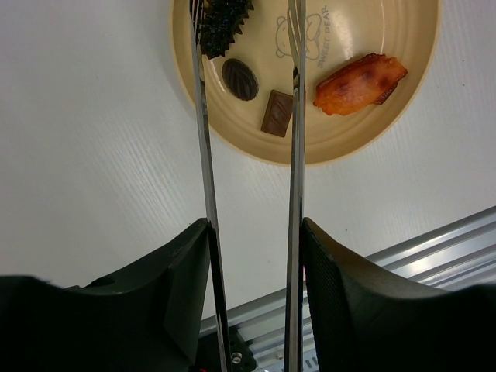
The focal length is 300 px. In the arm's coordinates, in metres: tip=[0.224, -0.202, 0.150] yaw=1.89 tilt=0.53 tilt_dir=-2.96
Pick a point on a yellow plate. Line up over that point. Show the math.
Yellow plate: at (346, 30)
Spot straight below the gripper: (243, 157)
Offset right in the picture ≈ 0.085 m
Offset up in the picture ≈ 0.105 m
Picture right, in the arm's axes = (cos(yaw), sin(yaw)) = (cos(1.89), sin(1.89)) = (-0.314, 0.949)
Picture up, in the arm's axes = (-sin(yaw), cos(yaw)) = (-0.949, -0.314)
Move = offset right × picture right + offset up × picture up = 0.085 × (-0.314, 0.949) + 0.105 × (-0.949, -0.314) = (-0.126, 0.048) m
Goal = tip + move = (0.224, -0.202) + (-0.126, 0.048) = (0.098, -0.154) m
Length of the move = √((-0.126)² + 0.048²) = 0.135 m
Lined up already (within 0.02 m)? 0.135 ≥ 0.02, so no
